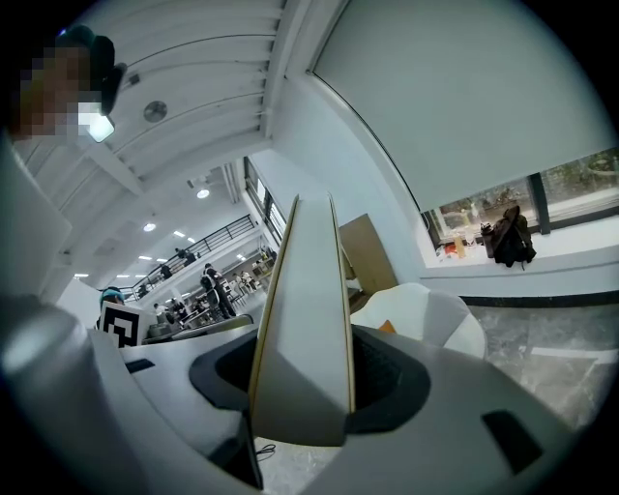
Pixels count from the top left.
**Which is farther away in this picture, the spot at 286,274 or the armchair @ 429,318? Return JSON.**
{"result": "armchair @ 429,318"}

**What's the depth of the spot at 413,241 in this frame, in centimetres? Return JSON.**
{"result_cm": 100.8}

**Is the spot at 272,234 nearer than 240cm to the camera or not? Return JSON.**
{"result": false}

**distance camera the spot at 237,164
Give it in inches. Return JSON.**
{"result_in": 165.3}

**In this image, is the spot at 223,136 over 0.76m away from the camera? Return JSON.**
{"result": true}

